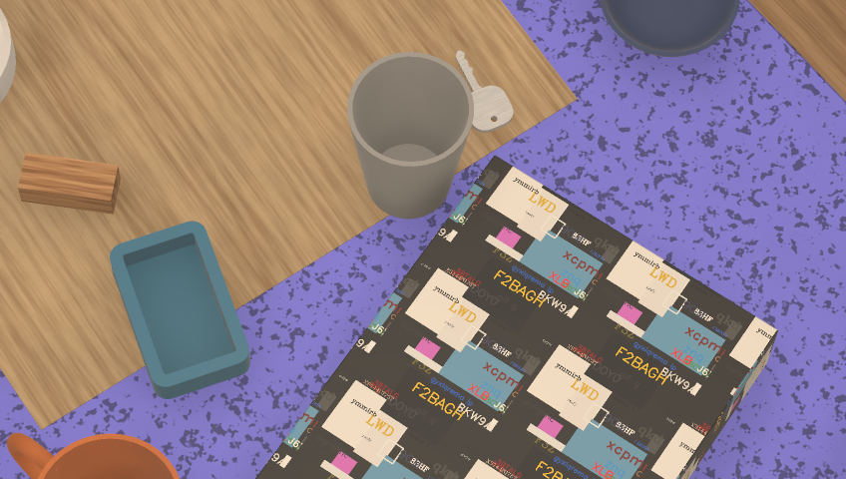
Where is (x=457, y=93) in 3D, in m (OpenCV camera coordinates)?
(0.020, -0.085, 1.701)

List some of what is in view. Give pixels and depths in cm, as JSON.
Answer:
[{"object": "cup", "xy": [409, 128], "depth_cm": 176.3}, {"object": "key", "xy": [486, 101], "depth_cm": 179.1}]

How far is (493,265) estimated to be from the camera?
66.64 inches

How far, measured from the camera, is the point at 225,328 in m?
1.730

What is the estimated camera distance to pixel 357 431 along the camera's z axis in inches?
65.01

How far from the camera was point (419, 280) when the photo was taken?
5.538ft

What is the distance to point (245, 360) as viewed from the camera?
5.600 ft

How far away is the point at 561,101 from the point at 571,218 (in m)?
0.116

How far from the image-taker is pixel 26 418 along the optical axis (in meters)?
1.709

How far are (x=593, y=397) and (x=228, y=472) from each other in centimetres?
21.8

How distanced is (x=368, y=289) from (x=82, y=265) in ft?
0.564

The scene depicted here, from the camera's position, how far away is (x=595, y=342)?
1675mm

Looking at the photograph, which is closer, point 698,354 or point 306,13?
point 698,354

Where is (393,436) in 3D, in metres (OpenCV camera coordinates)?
(-0.017, 0.111, 1.650)

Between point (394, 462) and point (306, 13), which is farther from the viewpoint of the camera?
point (306, 13)

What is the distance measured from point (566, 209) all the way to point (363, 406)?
6.70 inches

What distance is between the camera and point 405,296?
5.525 feet

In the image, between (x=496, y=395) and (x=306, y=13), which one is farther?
(x=306, y=13)
